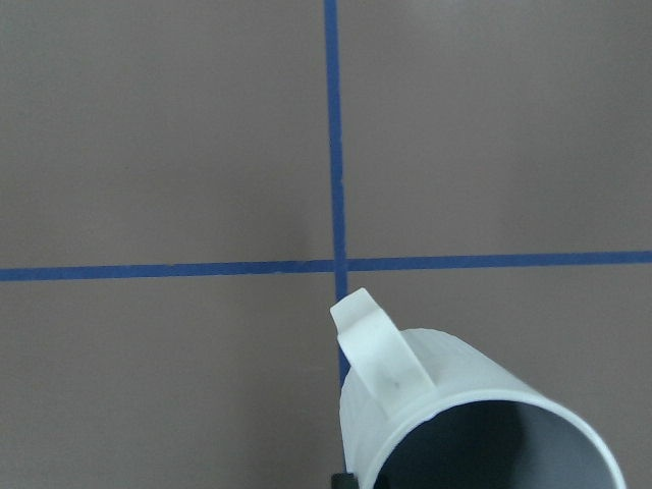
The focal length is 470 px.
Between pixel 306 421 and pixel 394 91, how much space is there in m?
0.272

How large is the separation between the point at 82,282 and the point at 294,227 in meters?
0.173

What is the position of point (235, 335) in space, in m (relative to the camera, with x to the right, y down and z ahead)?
(-0.072, 0.070, 0.376)

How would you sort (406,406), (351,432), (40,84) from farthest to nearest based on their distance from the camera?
(40,84)
(351,432)
(406,406)

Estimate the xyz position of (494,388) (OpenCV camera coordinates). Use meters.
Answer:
(0.064, 0.054, 0.179)

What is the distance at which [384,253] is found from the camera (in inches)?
14.84

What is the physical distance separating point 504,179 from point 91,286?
0.339 m

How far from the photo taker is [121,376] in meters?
0.375

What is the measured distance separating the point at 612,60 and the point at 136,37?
0.380m

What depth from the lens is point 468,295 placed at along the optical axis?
0.378 metres

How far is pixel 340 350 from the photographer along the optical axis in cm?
37.8

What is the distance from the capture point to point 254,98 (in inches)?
14.73

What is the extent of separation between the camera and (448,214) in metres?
0.378

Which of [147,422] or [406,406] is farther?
[147,422]

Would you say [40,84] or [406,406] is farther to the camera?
[40,84]

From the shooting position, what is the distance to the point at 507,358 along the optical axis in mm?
379

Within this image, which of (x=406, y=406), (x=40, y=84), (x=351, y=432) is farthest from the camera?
(x=40, y=84)

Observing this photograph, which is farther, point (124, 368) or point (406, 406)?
point (124, 368)

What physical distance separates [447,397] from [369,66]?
0.946ft

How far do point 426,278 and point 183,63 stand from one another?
0.840ft

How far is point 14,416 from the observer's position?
374 millimetres

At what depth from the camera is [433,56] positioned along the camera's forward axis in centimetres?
37.6

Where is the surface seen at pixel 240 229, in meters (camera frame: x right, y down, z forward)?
(-0.068, -0.014, 0.375)
